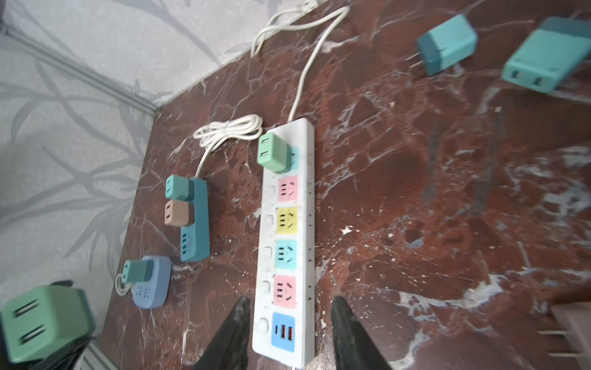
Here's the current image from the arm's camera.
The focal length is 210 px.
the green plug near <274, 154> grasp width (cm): 4.8
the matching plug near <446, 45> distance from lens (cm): 22.9
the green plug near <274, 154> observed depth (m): 0.271
